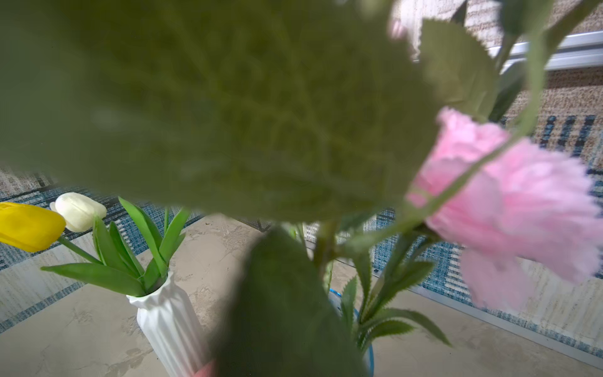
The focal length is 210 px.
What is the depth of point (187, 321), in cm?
29.9
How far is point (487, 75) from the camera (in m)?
0.084
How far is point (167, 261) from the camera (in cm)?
28.5
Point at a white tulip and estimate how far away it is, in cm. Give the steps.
Position in the image: (74, 206)
Edges: (65, 193), (92, 225)
Size in the image = √((92 − 65)² + (225 − 193)²) = 42 px
True size ≈ 4.3 cm
Depth = focal length × true size / size in the image = 210 × 4.3 / 42 = 21.5 cm
